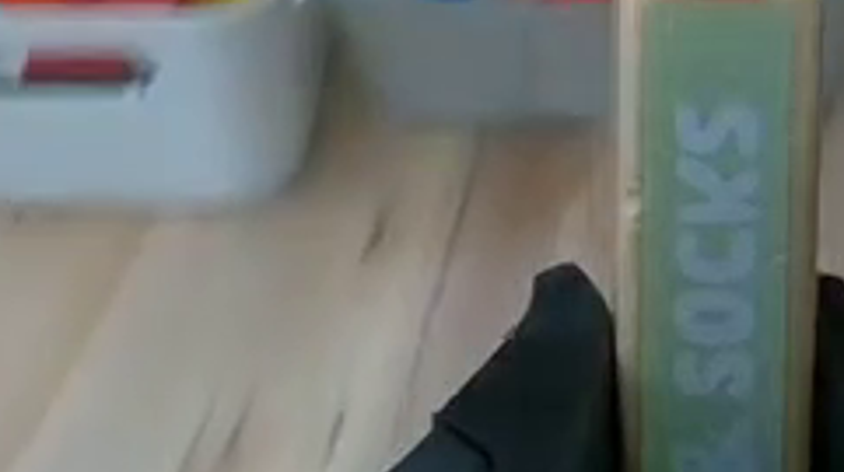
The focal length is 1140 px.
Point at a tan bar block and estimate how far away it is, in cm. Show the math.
Location: (712, 340)
Endpoints: (618, 365), (810, 365)
Span in the image = 810 − 618 = 192 px
Physical span ≈ 1.3 cm
Distance from the camera = focal length × physical span / span in the image = 1140 × 1.3 / 192 = 7.7 cm
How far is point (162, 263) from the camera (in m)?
0.354
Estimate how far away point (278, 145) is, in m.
0.366
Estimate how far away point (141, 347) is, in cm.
32.8
